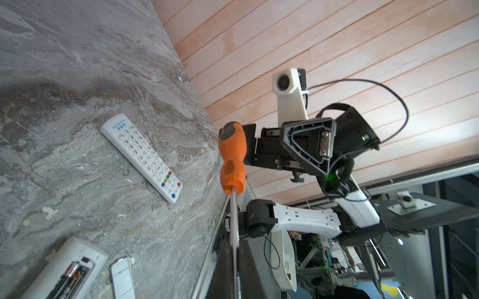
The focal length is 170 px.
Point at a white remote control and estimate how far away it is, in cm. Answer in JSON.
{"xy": [118, 129], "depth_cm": 27.9}
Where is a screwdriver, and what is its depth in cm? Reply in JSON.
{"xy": [232, 143], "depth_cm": 16.2}
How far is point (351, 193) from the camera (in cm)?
36.8
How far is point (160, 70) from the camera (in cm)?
46.8
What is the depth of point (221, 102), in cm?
70.5
